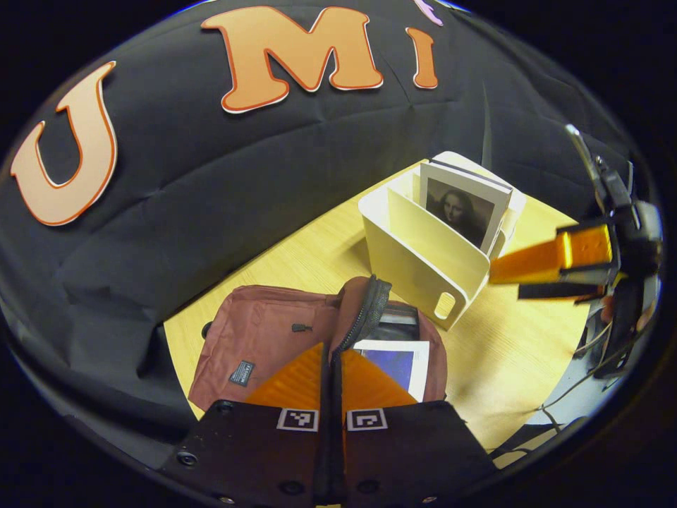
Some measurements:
Input: Give the pixel coordinates of a portrait-cover book.
Output: <461, 207>
Input: Locate a blue cover and estimate the distance from the camera (cm).
Output: <398, 364>, 28.5cm
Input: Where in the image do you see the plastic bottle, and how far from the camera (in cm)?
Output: I can't tell, because I don't see any plastic bottle.
Input: Please estimate how far the cream bookshelf located at <424, 260> lies from the point at <374, 209>. (in cm)
Output: 15.0cm
